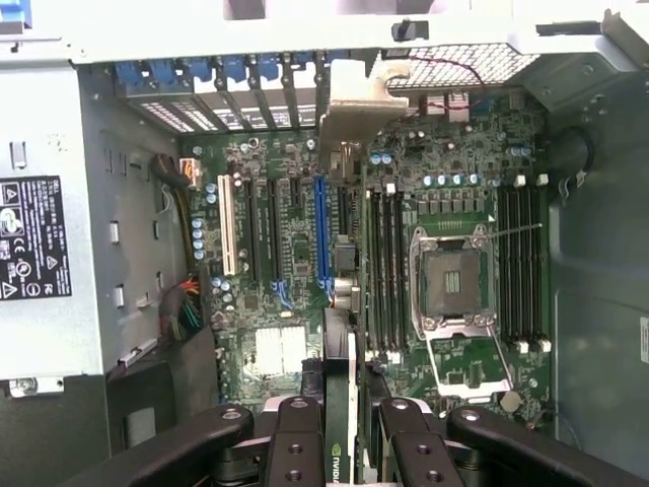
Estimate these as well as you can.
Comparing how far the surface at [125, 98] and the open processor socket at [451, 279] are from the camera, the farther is the open processor socket at [451, 279].
